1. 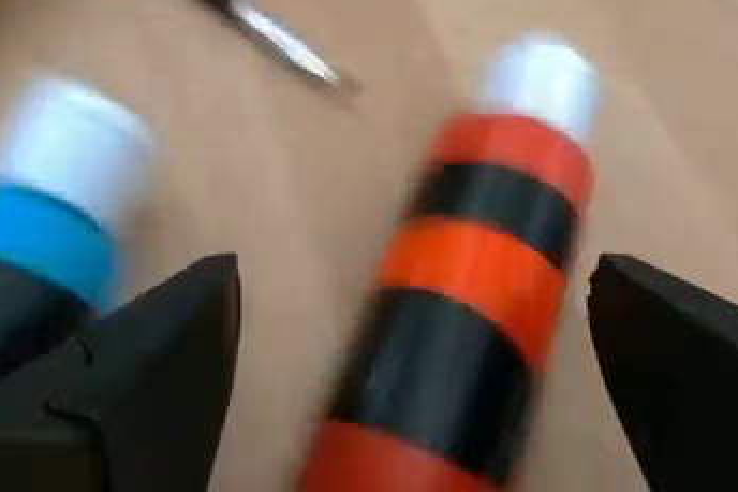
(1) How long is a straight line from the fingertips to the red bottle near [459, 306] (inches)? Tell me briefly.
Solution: Around 0.4 inches, I'd say.
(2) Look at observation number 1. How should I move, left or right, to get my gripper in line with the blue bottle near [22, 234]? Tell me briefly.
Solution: left
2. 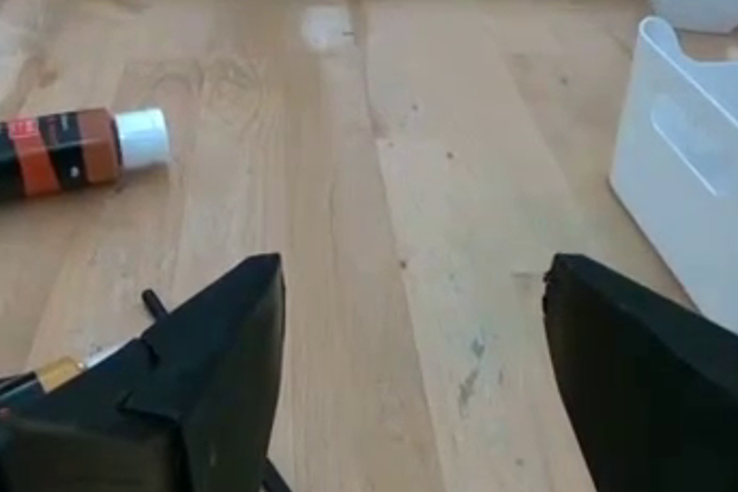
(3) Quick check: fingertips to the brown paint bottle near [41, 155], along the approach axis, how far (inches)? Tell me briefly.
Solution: 7.1 inches along the approach axis.
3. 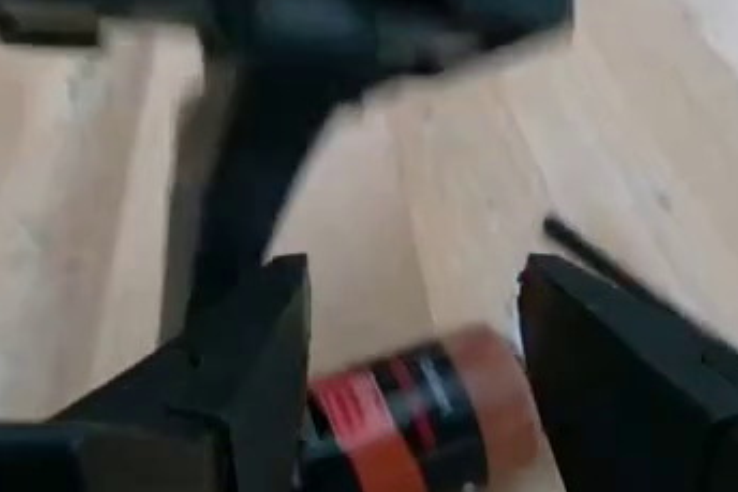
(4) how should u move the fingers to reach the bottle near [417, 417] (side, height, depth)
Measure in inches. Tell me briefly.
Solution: The fingertips need to go 0.2 inches right, 1.7 inches down and 0.7 inches forward.
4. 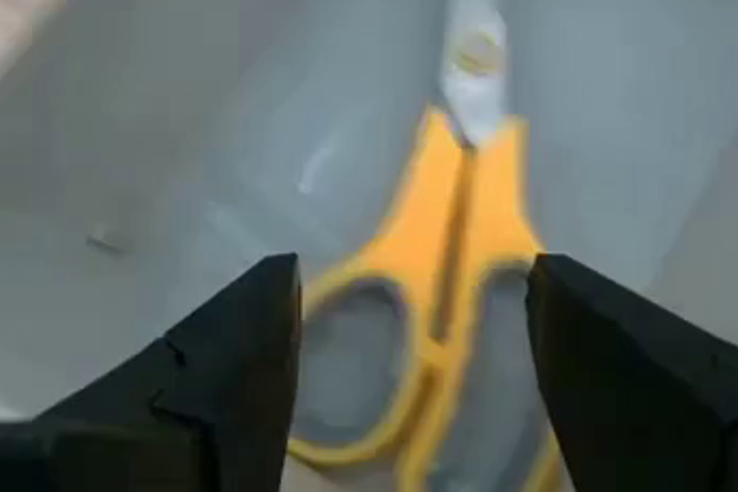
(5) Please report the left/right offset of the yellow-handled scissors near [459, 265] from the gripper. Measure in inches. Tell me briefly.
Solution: My estimate is 0.6 inches right.
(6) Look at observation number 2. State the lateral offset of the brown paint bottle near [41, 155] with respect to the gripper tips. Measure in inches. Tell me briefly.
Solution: About 5.5 inches left.
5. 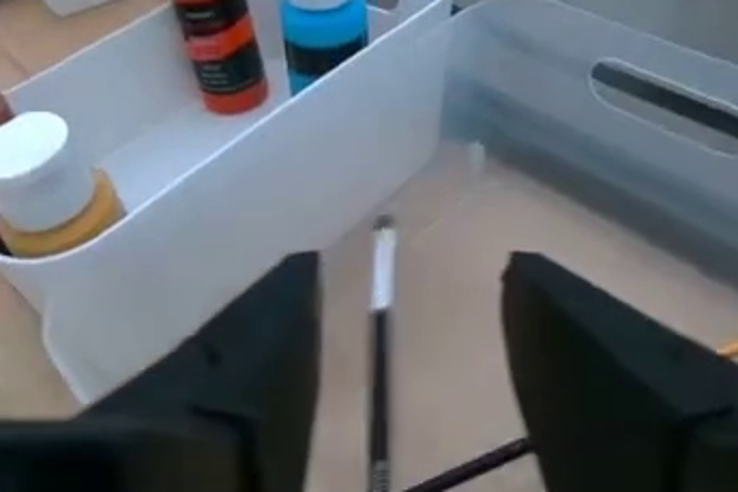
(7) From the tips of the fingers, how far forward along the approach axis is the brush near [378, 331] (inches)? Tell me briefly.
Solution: Roughly 4.1 inches ahead of the tips.
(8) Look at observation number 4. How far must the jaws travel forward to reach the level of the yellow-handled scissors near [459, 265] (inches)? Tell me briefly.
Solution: Around 1.7 inches forward.
